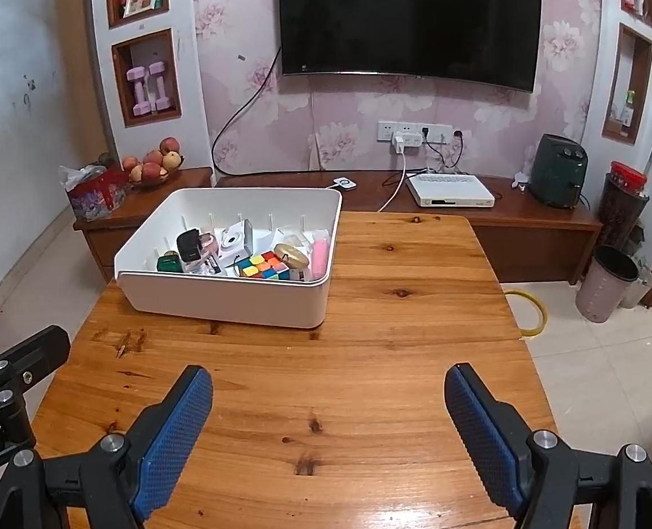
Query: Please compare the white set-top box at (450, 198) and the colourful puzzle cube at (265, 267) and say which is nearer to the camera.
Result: the colourful puzzle cube
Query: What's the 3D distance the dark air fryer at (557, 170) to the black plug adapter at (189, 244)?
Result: 141.3 centimeters
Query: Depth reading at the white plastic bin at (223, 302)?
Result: 41.9 centimeters
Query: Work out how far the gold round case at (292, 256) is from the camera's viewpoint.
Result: 46.1 centimeters
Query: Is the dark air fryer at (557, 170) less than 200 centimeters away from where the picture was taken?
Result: yes
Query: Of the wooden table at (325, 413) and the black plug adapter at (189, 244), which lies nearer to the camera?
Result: the wooden table
